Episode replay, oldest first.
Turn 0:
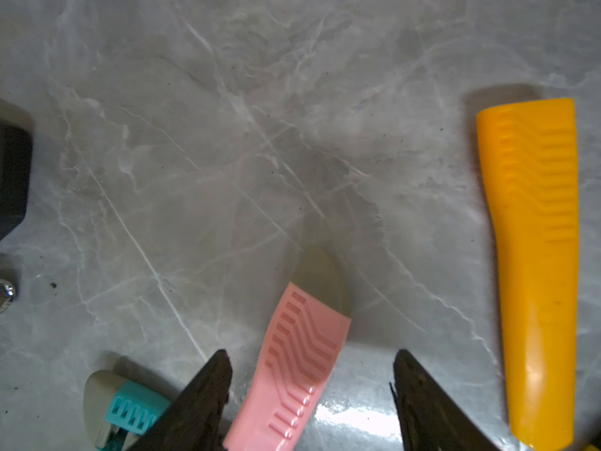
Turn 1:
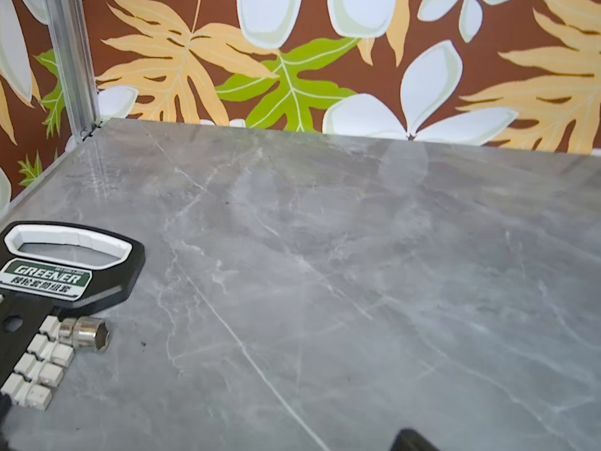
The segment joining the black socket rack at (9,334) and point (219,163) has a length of 11.4 inches.
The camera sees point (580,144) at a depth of 23.3 inches.
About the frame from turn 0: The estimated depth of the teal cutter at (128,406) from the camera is 5.2 inches.
